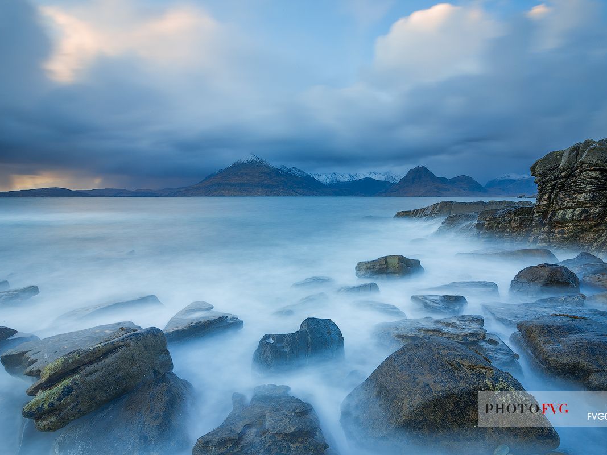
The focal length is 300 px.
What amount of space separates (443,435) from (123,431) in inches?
179

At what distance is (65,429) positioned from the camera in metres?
4.51

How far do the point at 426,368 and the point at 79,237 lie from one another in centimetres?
3238

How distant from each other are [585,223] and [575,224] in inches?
14.5

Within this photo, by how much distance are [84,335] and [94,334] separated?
19 cm

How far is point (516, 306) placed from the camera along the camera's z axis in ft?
27.6

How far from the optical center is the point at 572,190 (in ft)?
49.6

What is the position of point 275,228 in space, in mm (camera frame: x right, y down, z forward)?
(-3436, 196, 36339)

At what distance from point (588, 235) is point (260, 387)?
16.9m

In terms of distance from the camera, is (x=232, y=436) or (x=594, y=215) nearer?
(x=232, y=436)

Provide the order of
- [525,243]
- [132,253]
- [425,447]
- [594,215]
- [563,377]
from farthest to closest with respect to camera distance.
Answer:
[132,253] → [525,243] → [594,215] → [563,377] → [425,447]

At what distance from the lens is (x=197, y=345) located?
305 inches

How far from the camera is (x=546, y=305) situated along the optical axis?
27.1 feet

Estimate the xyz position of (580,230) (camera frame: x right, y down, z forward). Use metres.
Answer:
(13.29, 0.13, 14.71)

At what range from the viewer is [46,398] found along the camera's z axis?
4.35m

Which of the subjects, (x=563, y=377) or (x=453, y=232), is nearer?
(x=563, y=377)

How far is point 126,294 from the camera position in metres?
12.3

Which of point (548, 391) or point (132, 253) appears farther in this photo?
point (132, 253)

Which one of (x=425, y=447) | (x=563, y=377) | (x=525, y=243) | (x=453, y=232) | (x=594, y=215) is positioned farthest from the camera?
(x=453, y=232)

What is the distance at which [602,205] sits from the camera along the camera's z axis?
14.0m

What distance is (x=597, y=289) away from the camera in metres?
9.19

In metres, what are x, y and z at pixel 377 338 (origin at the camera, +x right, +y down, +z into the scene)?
(1.81, 2.74, 7.48)

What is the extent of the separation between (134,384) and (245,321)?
4661mm
